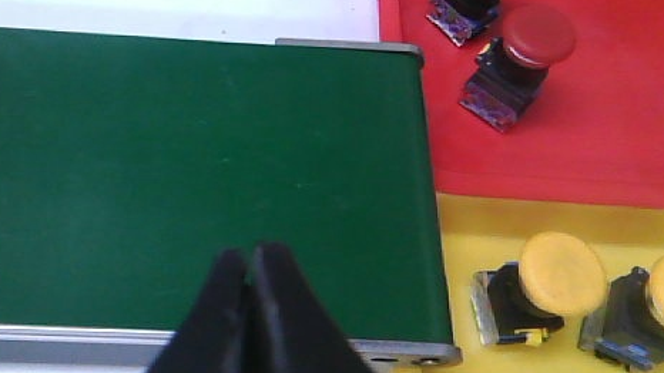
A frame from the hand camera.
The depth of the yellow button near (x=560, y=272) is 305 millimetres.
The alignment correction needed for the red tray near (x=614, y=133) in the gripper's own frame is 218 millimetres right and 93 millimetres down.
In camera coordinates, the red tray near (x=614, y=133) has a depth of 431 millimetres.
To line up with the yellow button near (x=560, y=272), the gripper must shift right.
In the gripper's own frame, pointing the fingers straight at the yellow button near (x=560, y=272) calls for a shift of 131 millimetres right and 102 millimetres down.
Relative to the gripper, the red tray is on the right.
